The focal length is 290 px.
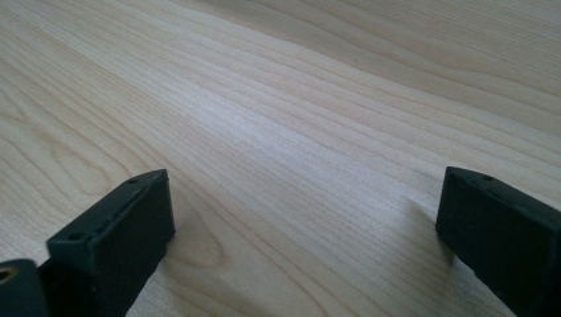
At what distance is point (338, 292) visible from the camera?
8.9 cm

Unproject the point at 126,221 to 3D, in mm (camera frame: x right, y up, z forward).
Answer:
(-35, -14, 65)

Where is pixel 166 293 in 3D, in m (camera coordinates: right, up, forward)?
(-0.035, -0.042, 0.089)

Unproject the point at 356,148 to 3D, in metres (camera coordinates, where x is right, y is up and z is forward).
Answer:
(0.030, 0.004, 0.113)

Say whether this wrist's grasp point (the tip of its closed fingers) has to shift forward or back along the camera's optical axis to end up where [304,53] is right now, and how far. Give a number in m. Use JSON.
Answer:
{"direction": "forward", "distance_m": 0.025}

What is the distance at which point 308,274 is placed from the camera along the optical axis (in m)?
0.092

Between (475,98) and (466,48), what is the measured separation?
3.2 centimetres

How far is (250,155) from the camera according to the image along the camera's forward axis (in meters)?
0.112

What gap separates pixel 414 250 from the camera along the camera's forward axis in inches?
3.75

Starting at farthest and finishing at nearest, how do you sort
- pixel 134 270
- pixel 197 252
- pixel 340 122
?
pixel 340 122, pixel 197 252, pixel 134 270

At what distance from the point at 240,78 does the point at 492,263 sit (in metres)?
0.111

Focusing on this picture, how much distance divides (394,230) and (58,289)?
93 millimetres

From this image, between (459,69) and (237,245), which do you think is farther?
(459,69)

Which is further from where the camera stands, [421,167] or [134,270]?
[421,167]

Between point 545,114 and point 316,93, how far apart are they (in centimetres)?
9.7

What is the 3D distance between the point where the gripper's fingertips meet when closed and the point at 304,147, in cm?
1.3

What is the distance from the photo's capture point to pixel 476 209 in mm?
72

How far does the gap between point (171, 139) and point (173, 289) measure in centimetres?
5.6

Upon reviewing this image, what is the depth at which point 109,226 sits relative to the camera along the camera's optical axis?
0.060 m

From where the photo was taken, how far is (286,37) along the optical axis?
0.466ft

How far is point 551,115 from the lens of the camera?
0.121m

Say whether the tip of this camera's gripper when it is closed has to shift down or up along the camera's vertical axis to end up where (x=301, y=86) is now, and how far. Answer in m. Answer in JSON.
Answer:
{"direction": "up", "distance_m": 0.041}

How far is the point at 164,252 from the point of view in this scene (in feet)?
0.303

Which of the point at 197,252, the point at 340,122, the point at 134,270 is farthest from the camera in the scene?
the point at 340,122

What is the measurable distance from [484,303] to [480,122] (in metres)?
0.071

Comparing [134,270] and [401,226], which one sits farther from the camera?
[401,226]

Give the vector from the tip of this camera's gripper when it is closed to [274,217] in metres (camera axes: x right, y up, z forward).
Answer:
(-0.011, -0.012, -0.012)
